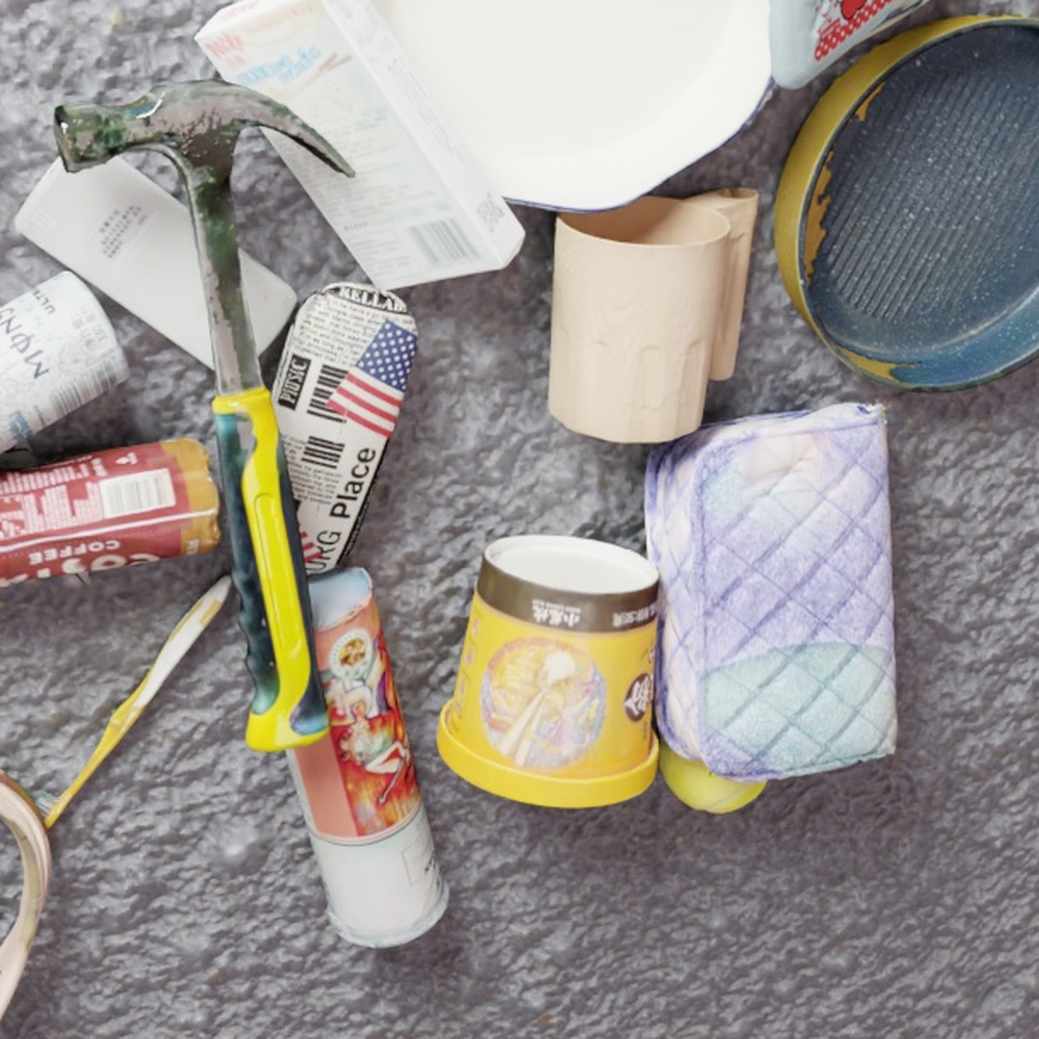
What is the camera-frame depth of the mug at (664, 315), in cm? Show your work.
Opposite edges: (652, 196), (652, 444)
Physical span across the view ≈ 12.5 cm
Apparent span = 444 - 196 = 248 px
Focal length ≈ 1570 px
Depth = focal length * physical span / apparent span = 1570 * 12.5 / 248 = 79.1 cm
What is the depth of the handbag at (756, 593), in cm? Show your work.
Opposite edges: (760, 415), (775, 780)
Physical span across the view ≈ 19.8 cm
Apparent span = sqrt((775 - 760)^2 + (780 - 415)^2) = 365 px
Depth = focal length * physical span / apparent span = 1570 * 19.8 / 365 = 85.2 cm
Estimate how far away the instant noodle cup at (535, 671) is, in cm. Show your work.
Opposite edges: (550, 535), (552, 808)
Physical span across the view ≈ 14.6 cm
Apparent span = sqrt((552 - 550)^2 + (808 - 535)^2) = 273 px
Depth = focal length * physical span / apparent span = 1570 * 14.6 / 273 = 84.0 cm
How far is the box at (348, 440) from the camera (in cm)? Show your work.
Opposite edges: (387, 292), (309, 572)
Physical span across the view ≈ 14.8 cm
Apparent span = sqrt((387 - 309)^2 + (572 - 292)^2) = 291 px
Depth = focal length * physical span / apparent span = 1570 * 14.8 / 291 = 79.8 cm
